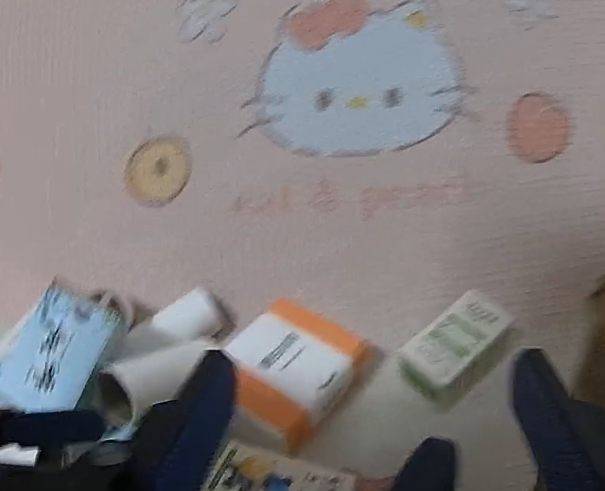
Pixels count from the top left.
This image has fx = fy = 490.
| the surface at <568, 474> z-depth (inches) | 2.8 |
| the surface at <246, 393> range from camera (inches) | 13.3 |
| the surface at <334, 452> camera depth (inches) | 13.1 |
